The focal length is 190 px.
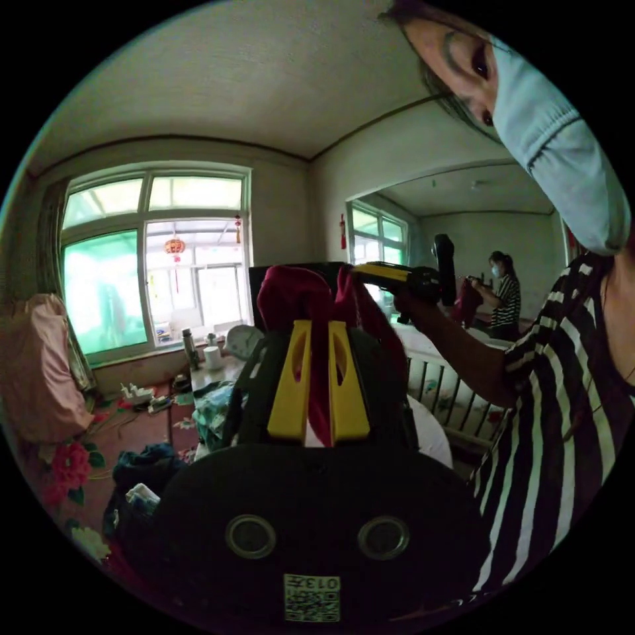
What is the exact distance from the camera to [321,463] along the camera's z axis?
4.7cm

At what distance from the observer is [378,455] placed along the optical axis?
4.9 centimetres

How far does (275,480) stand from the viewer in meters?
0.042

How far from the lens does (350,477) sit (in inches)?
1.72
